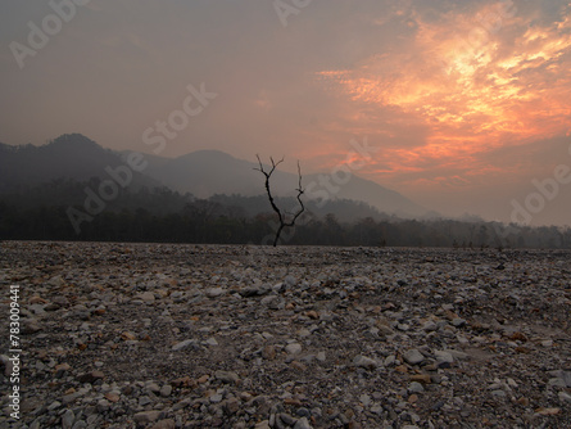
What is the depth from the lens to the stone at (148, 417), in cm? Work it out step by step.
Edges: (133, 419), (160, 415)
Actual span across the line of sight ≈ 24.1 cm
Apparent span = √((160 - 133)² + (419 - 415)²) = 27 px
Focal length ≈ 310 px
Depth = focal length × actual span / apparent span = 310 × 24.1 / 27 = 276.7 cm
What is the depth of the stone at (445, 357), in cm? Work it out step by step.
Edges: (434, 356), (453, 357)
Actual span across the line of sight ≈ 22.6 cm
Apparent span = √((453 - 434)² + (357 - 356)²) = 19 px
Depth = focal length × actual span / apparent span = 310 × 22.6 / 19 = 368.7 cm
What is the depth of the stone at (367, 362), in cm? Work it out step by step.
Edges: (353, 359), (378, 365)
Actual span across the line of sight ≈ 31.2 cm
Apparent span = √((378 - 353)² + (365 - 359)²) = 26 px
Depth = focal length × actual span / apparent span = 310 × 31.2 / 26 = 372.0 cm
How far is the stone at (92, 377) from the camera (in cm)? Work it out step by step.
Edges: (79, 382), (102, 372)
Actual span across the line of sight ≈ 26.9 cm
Apparent span = √((102 - 79)² + (382 - 372)²) = 25 px
Depth = focal length × actual span / apparent span = 310 × 26.9 / 25 = 333.6 cm
